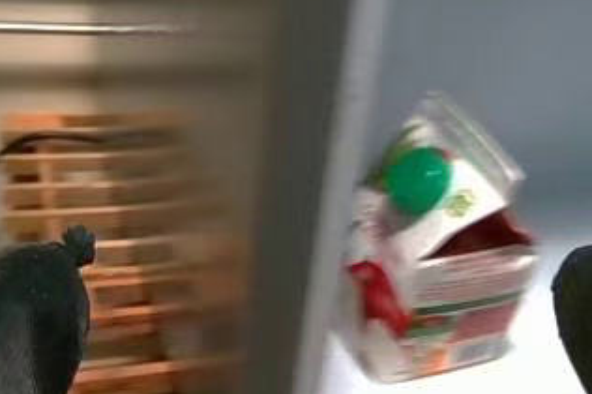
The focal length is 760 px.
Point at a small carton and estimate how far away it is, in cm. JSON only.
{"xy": [439, 274], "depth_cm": 31.7}
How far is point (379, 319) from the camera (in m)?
0.33
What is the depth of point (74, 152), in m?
0.60
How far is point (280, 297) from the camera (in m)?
0.26
